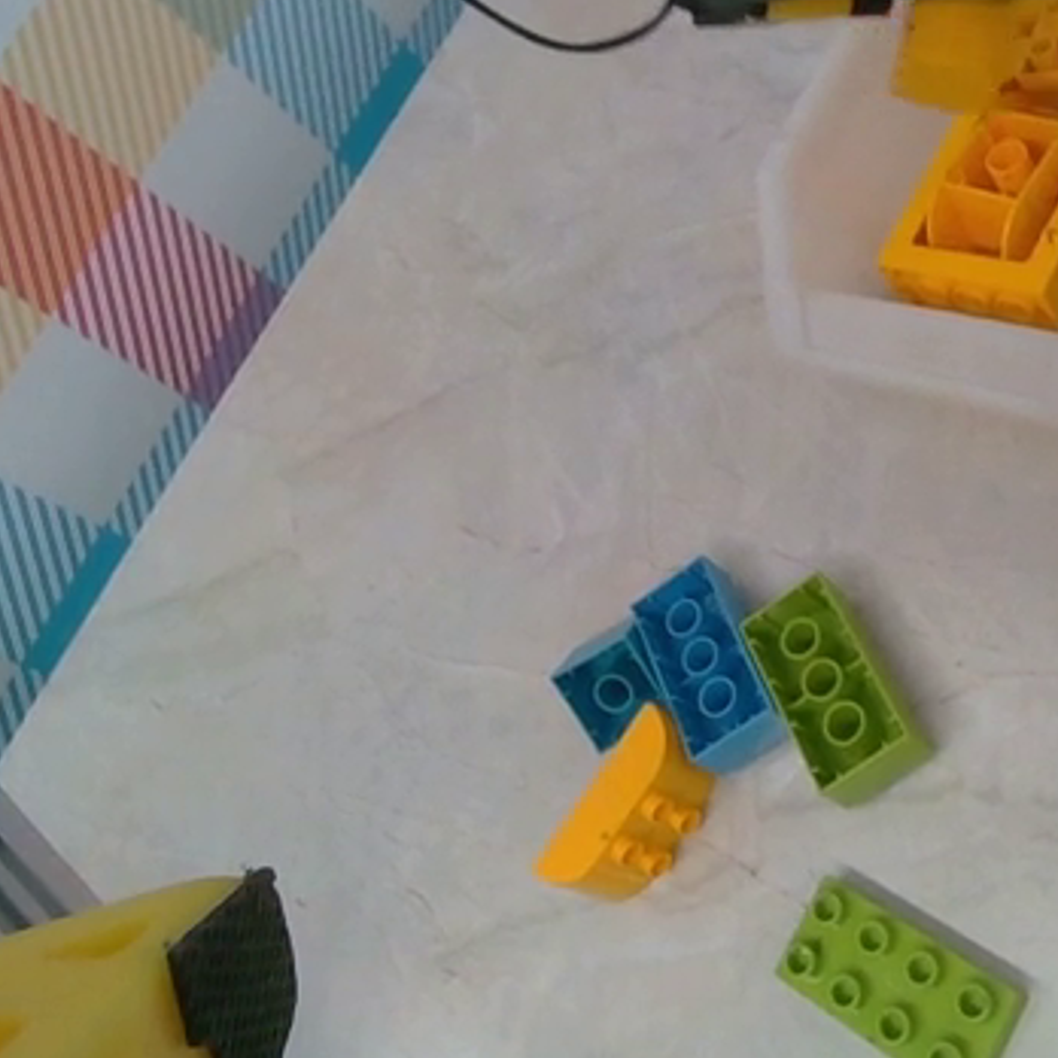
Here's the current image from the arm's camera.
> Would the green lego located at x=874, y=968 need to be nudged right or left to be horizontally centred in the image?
left
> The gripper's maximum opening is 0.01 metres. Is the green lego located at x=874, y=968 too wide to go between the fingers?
yes
